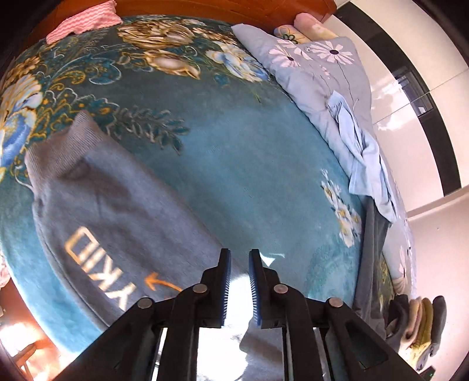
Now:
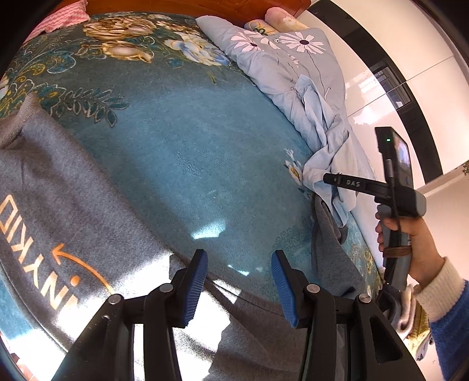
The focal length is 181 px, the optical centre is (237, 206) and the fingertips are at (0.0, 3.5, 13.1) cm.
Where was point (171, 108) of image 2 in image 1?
[228, 134]
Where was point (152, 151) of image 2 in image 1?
[220, 181]
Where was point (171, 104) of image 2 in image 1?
[228, 130]
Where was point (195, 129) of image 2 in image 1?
[251, 157]
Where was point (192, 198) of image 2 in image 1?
[254, 223]
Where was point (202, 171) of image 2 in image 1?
[261, 198]
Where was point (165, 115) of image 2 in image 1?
[225, 142]
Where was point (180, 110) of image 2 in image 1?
[236, 136]
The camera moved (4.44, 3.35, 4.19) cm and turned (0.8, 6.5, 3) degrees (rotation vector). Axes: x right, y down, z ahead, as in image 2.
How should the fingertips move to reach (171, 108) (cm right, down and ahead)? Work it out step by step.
Match in image 1: (228, 134)
Lens distortion: too large to triangulate
Depth by eye ≈ 21.1 cm
Right of the camera ≈ -9.1 cm
Down from the camera ≈ -13.5 cm
From the fingertips = (right, down, depth) - fingertips = (-9.1, -13.5, 21.1) - (0.0, 3.5, 13.1) = (-9.1, -17.0, 8.0) cm
If I closed now, would that point be between the fingertips? no
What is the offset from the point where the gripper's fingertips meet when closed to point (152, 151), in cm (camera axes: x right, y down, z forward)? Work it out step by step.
Match in image 1: (220, 181)
Lens distortion: too large to triangulate
Depth by eye ≈ 17.3 cm
Right of the camera ≈ -9.1 cm
Down from the camera ≈ -5.9 cm
From the fingertips = (right, down, depth) - fingertips = (-9.1, -5.9, 17.3) - (0.0, 3.5, 13.1) = (-9.1, -9.4, 4.2) cm
If I closed now, would that point be between the fingertips? no
